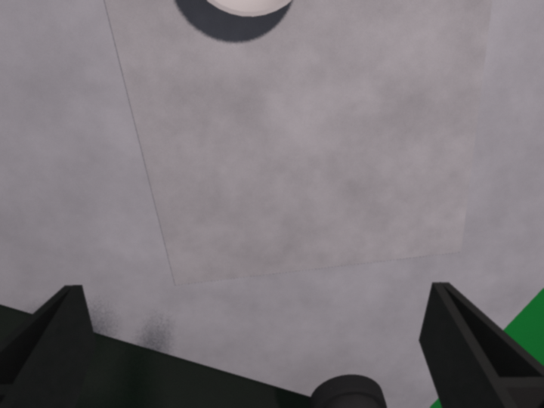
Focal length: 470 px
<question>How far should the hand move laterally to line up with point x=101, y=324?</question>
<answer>16.7 centimetres left</answer>
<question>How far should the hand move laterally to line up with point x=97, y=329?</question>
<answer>17.2 centimetres left</answer>
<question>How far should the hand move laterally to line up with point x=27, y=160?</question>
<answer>19.6 centimetres left</answer>
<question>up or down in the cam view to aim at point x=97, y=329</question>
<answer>Down</answer>
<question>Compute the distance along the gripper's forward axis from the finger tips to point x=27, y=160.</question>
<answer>29.6 centimetres</answer>
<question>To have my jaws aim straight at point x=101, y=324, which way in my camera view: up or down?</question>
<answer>Down</answer>
